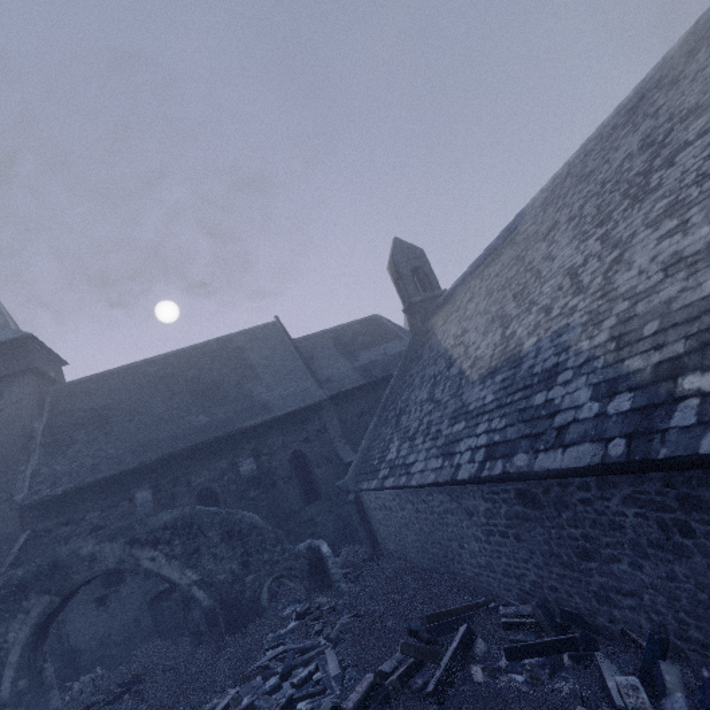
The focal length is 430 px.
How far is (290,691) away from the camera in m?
8.24

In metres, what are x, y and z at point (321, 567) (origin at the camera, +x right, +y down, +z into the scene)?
(-1.13, 7.18, 13.98)

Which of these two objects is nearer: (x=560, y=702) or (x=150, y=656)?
(x=560, y=702)

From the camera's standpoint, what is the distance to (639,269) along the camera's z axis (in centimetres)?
611

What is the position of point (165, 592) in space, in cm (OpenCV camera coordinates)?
(-715, 901, 1561)

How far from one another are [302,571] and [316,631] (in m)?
3.54

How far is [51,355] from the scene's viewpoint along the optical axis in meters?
23.4

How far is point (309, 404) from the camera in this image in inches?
798

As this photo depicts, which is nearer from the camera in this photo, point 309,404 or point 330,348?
point 309,404

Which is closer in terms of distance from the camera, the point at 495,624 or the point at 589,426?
the point at 589,426

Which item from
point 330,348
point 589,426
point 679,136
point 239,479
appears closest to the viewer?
point 589,426

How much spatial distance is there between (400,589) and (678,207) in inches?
400

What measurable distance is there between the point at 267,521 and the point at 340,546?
12.1 feet

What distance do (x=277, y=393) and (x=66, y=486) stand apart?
9.45 metres

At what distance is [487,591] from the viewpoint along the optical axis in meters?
8.93

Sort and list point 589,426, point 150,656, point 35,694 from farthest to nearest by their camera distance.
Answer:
point 150,656 > point 35,694 > point 589,426

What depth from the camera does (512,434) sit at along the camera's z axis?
7.17m

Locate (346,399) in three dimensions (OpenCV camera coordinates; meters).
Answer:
(-0.41, 2.32, 21.55)

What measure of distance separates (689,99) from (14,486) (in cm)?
2608

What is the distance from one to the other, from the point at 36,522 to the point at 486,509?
18.0m

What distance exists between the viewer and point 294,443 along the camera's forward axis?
19.9 meters

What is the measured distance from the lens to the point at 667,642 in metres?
4.82

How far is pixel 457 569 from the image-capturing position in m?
10.1
